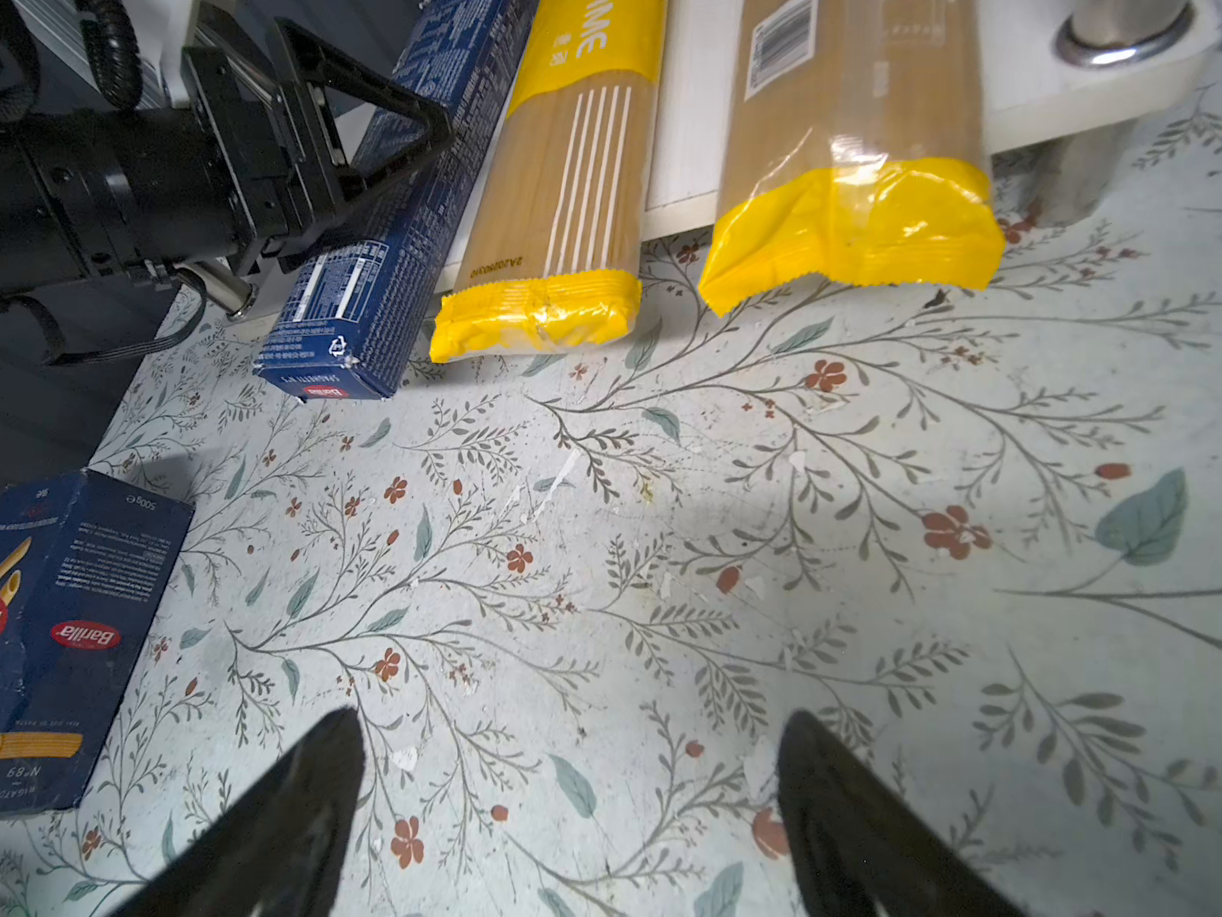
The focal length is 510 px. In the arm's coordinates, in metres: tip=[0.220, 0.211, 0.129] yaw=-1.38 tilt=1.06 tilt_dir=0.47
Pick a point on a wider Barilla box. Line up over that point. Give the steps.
Wider Barilla box: at (21, 634)
Where the gripper would land: (721, 761)
Gap right in the picture: about -0.388 m
Gap up in the picture: about 0.062 m
Picture right, in the arm's axes = (cos(yaw), sin(yaw)) = (cos(-1.38), sin(-1.38)) = (0.190, -0.982)
Picture up, in the arm's axes = (-sin(yaw), cos(yaw)) = (0.982, 0.190)
Move = gap right * picture right + gap up * picture up = -0.388 * (0.190, -0.982) + 0.062 * (0.982, 0.190) = (-0.013, 0.393) m
Goal = tip + move = (0.220, 0.211) + (-0.013, 0.393) = (0.207, 0.604) m
Distance to move = sqrt((-0.013)^2 + 0.393^2) = 0.393 m
Lined up to begin with (within 0.02 m)? 0.393 >= 0.02, so no
